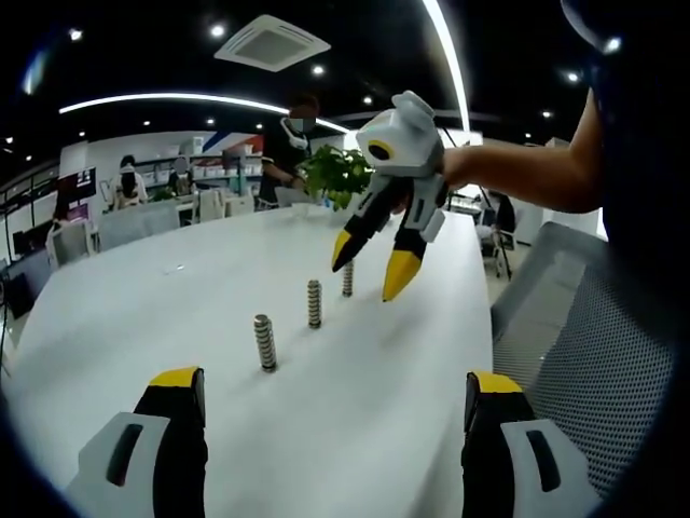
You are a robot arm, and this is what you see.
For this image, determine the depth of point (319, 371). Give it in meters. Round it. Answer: around 0.20 meters
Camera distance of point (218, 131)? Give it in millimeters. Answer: around 3502 millimeters
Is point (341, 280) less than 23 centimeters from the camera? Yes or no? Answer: no
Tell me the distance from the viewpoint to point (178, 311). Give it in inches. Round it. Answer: around 10 inches
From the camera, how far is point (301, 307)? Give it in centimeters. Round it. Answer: around 30 centimeters
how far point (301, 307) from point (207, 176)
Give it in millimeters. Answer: around 4539 millimeters
